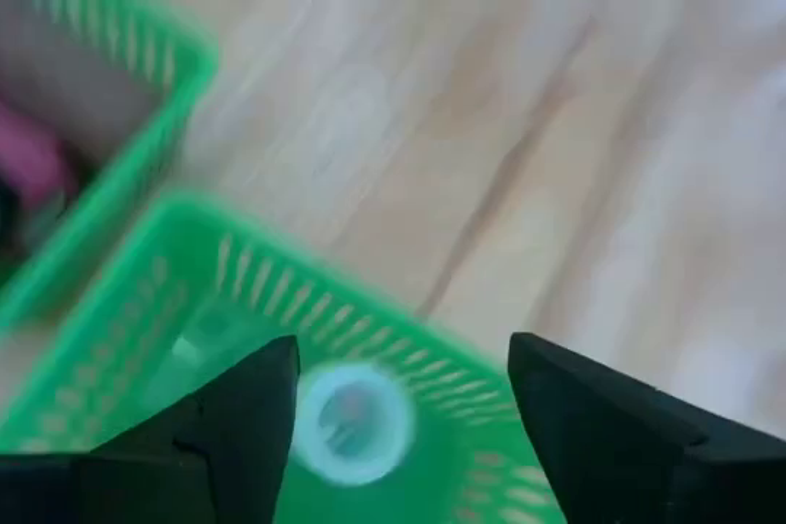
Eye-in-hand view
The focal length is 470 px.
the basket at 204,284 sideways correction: 6.9 cm left
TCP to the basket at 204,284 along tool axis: 6.6 cm
